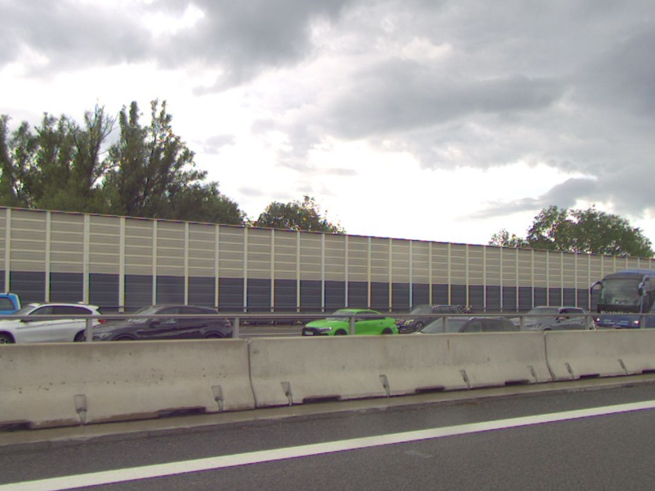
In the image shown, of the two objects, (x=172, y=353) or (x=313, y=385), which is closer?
(x=172, y=353)

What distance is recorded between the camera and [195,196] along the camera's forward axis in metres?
54.8

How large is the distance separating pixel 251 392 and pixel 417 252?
41623 millimetres

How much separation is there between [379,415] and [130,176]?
166ft

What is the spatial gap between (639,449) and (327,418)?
2.99 meters

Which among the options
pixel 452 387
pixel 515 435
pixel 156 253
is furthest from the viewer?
pixel 156 253

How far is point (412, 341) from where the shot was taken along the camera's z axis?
9.74 m

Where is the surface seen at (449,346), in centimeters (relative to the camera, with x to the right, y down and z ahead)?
(182, 149, 1022)

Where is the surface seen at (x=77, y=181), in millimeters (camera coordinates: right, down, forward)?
(-18744, -4743, 46660)

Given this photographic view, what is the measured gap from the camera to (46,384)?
623 cm

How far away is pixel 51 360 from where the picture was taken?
6.28 metres

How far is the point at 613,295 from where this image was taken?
42.0 meters

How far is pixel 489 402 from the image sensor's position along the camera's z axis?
882 centimetres

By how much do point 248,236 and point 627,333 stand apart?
2791 centimetres

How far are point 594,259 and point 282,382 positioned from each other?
197ft

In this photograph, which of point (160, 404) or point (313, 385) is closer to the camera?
point (160, 404)

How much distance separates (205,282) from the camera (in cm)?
3714

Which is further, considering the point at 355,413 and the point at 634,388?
the point at 634,388

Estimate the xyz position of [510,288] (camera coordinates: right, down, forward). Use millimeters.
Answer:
(14478, 3419, 55265)

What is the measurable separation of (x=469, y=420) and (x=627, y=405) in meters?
2.83

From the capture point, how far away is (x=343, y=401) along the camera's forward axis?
8.49 m

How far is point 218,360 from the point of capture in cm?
758

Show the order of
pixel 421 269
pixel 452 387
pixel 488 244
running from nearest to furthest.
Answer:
pixel 452 387 → pixel 421 269 → pixel 488 244
